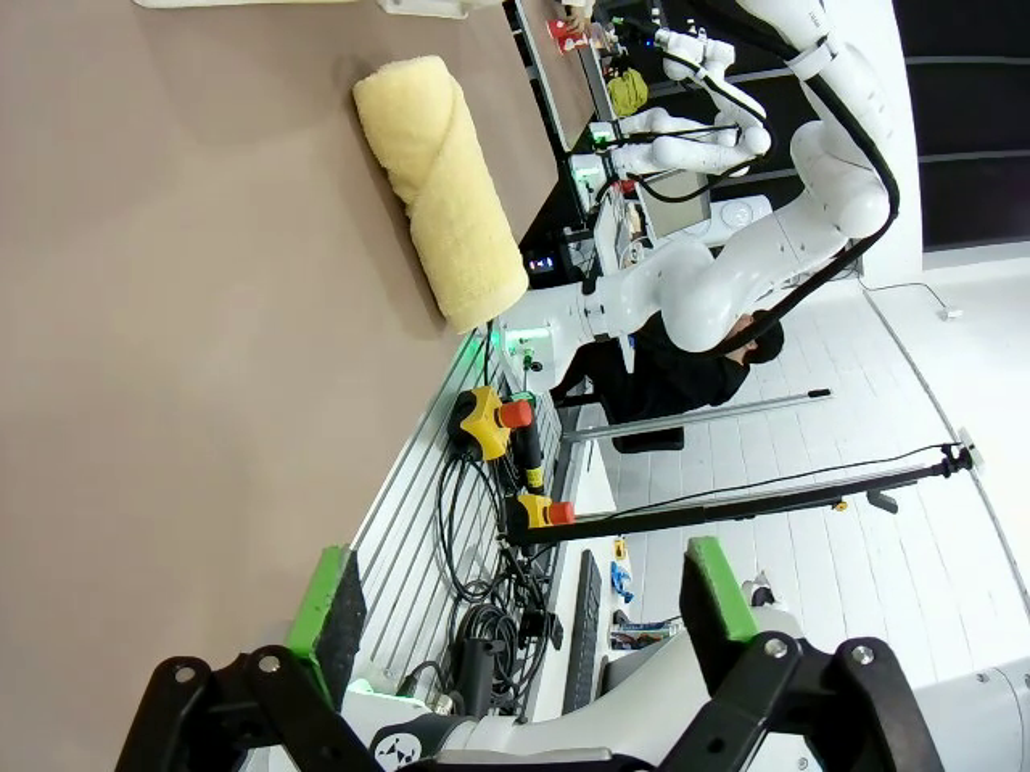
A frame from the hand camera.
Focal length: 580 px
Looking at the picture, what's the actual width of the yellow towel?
~69 mm.
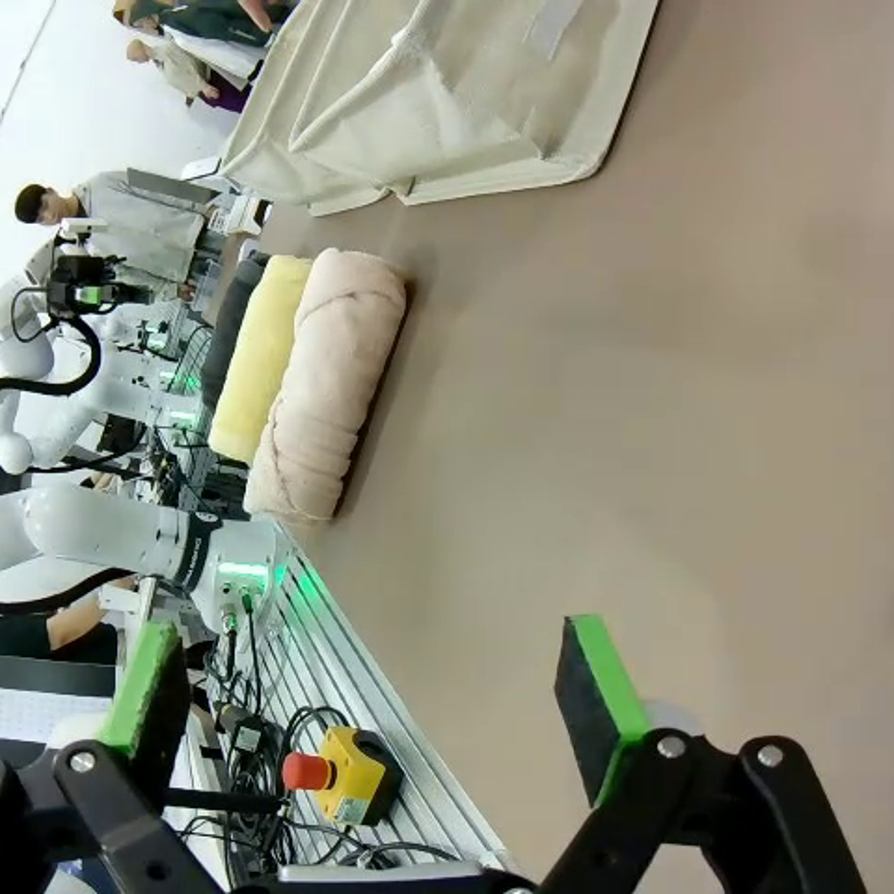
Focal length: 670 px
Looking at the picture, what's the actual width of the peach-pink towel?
~71 mm.
